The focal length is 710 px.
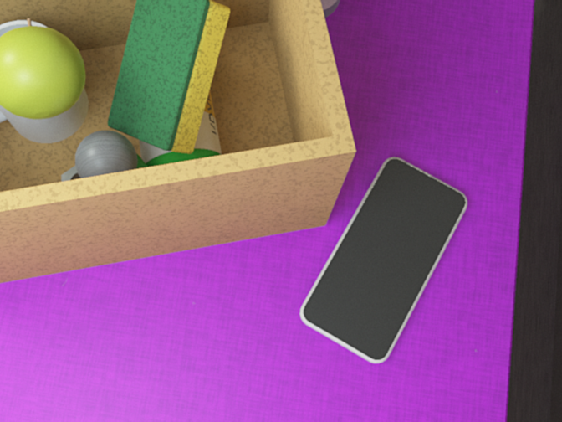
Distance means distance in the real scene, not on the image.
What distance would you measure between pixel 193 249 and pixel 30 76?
188 millimetres

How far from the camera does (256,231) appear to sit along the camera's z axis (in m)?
0.549

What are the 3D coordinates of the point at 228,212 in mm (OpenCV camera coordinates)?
(-36, 1, 483)

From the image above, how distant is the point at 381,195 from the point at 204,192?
0.633ft

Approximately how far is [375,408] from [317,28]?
28.5 cm

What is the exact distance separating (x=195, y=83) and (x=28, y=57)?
10.8cm

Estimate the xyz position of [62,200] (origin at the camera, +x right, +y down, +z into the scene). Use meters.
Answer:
(-0.123, -0.006, 0.396)

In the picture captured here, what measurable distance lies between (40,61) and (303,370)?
0.958 ft

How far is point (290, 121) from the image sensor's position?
0.590 meters

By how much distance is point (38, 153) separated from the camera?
1.896 ft

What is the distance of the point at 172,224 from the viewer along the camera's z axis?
48.6cm

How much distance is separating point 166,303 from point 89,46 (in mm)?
230

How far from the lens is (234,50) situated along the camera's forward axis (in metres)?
0.611

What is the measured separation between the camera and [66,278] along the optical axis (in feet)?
1.818

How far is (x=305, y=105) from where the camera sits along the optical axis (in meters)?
0.494

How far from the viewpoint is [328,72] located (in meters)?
0.425

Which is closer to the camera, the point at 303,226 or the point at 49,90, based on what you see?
the point at 49,90

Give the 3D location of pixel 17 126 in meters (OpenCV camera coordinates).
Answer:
(-0.208, -0.066, 0.556)

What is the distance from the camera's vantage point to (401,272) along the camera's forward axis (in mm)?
559
